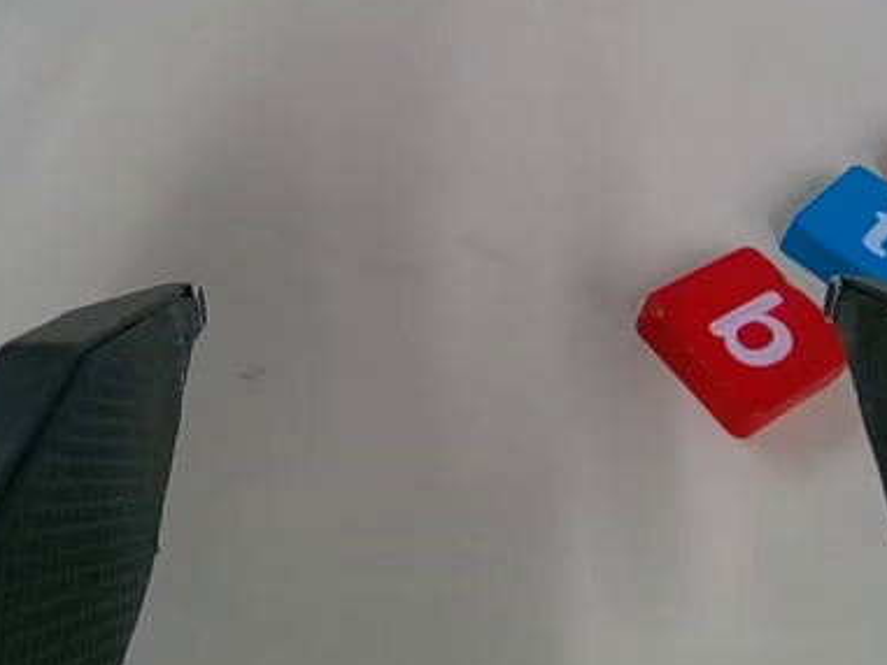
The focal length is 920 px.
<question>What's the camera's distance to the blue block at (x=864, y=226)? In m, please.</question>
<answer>0.211 metres from the camera.</answer>
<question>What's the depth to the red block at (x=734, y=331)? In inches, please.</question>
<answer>Approximately 7.3 inches.</answer>
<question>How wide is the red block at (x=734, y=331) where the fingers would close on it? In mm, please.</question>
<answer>Maybe 34 millimetres.</answer>
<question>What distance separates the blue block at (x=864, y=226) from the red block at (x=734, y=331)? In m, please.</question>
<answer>approx 0.049 metres</answer>
